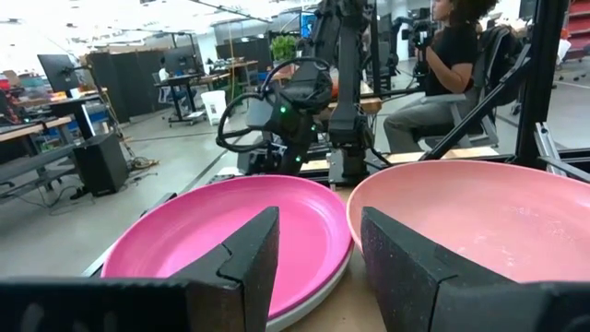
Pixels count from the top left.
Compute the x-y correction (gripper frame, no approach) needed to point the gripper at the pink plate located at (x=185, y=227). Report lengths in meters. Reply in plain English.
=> Aligning the claw with the pink plate located at (x=185, y=227) in gripper coordinates takes 0.12 meters to the left and 0.10 meters down.
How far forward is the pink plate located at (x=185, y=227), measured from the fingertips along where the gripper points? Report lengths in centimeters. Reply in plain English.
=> The approach depth from the fingertips to the pink plate located at (x=185, y=227) is about 16 centimeters.
